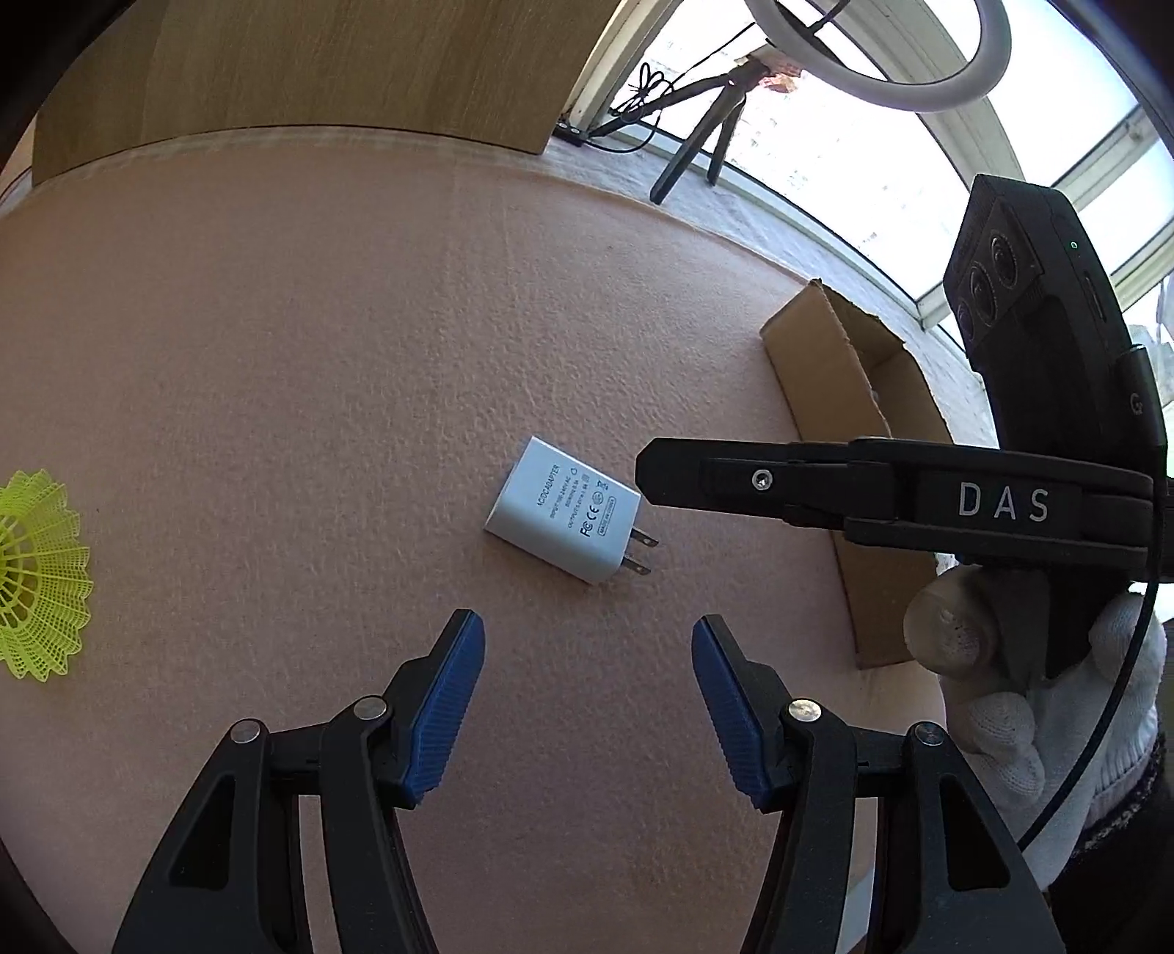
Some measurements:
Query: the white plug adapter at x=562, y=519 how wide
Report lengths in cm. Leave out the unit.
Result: 4.6
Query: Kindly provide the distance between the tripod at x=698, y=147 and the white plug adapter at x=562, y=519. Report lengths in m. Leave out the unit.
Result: 0.391
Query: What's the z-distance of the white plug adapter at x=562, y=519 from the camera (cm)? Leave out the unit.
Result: 14.8
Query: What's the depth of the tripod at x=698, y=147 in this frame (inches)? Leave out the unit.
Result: 12.5
